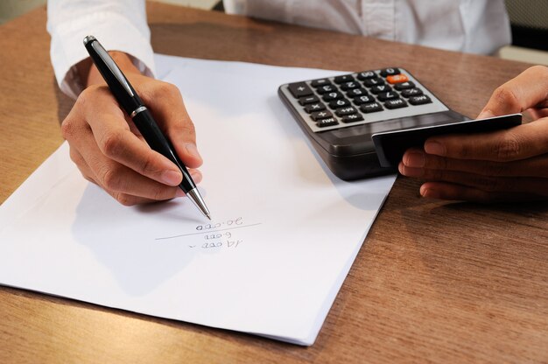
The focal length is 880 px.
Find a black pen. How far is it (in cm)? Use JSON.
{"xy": [140, 115], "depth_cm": 51.6}
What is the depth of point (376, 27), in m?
0.74
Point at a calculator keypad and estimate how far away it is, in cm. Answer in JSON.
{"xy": [361, 98], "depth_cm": 57.4}
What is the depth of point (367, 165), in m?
0.52
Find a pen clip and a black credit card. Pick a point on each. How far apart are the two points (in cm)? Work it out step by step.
Pen clip: pixel (108, 63), depth ≈ 53.1 cm
Black credit card: pixel (420, 135), depth ≈ 48.7 cm
Gap in the image plane ≈ 18.6 cm
Depth gap = 53.1 - 48.7 = 4.4 cm
Straight-line distance = √(gap in the image plane² + depth gap²) = √(18.6² + 4.4²) = 19.1 cm
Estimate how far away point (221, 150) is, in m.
0.57
